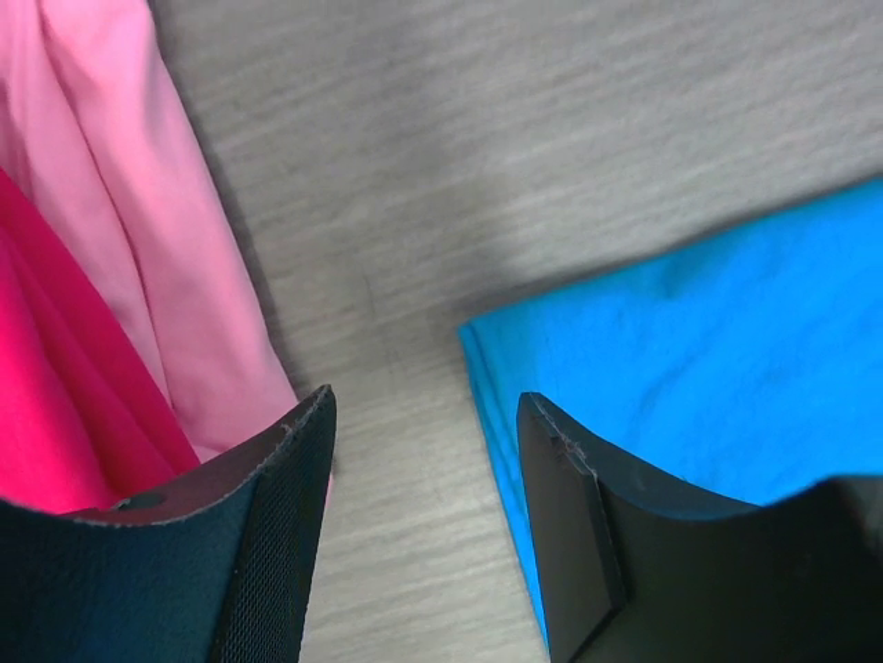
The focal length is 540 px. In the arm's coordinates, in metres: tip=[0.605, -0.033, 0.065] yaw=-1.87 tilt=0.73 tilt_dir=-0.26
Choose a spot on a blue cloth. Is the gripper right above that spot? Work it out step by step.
Blue cloth: at (722, 358)
Where the gripper would land: (436, 368)
Gap right in the picture ≈ 0.098 m
Gap up in the picture ≈ 0.005 m
Picture right, in the arm's axes = (cos(yaw), sin(yaw)) = (cos(-1.87), sin(-1.87)) = (-0.295, -0.956)
Picture up, in the arm's axes = (-sin(yaw), cos(yaw)) = (0.956, -0.295)
Move = gap right × picture right + gap up × picture up = 0.098 × (-0.295, -0.956) + 0.005 × (0.956, -0.295) = (-0.024, -0.095) m
Target = tip + move = (0.605, -0.033) + (-0.024, -0.095) = (0.581, -0.128) m
Distance to move = √((-0.024)² + (-0.095)²) = 0.098 m
Lined up (within 0.02 m)? 0.098 ≥ 0.02, so no
